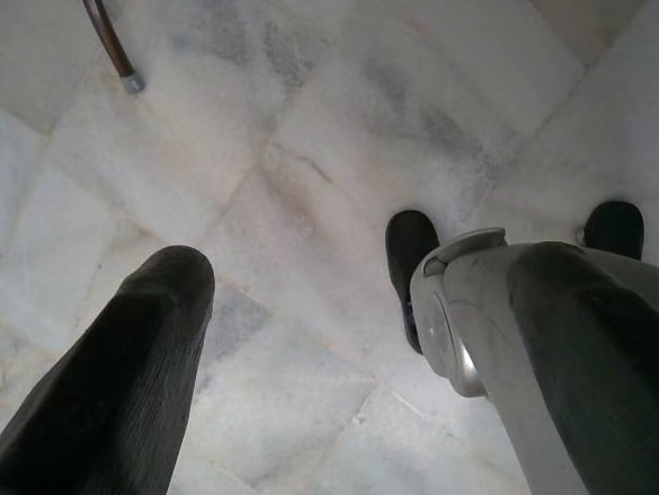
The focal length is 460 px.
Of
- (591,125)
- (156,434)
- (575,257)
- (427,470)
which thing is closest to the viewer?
(156,434)

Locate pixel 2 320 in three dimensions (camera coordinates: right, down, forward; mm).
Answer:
(-468, 105, 657)

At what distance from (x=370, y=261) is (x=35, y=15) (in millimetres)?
544

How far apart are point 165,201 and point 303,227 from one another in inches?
7.44

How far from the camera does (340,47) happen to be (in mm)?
571

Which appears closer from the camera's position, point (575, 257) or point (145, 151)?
point (575, 257)

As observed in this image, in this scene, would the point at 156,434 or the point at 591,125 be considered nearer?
the point at 156,434

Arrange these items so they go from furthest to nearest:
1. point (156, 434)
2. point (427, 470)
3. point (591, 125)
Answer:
point (427, 470) → point (591, 125) → point (156, 434)

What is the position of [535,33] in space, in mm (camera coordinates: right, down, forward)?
(250, -260, 554)

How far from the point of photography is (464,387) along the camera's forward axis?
23.9cm

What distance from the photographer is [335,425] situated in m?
0.624

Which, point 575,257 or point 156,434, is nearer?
point 156,434

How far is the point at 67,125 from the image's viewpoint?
2.011 feet

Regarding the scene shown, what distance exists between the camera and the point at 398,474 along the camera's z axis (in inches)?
24.52

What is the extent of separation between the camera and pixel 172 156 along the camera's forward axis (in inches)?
23.78

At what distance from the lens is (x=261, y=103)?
23.08 inches

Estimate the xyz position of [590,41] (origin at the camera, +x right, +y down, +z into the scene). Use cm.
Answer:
(31.6, -24.9, 55.1)

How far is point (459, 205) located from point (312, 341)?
25.9cm

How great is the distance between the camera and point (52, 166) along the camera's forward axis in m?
0.622

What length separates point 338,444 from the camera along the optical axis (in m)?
0.626

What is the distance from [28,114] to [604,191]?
2.483ft

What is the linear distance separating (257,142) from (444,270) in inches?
14.77
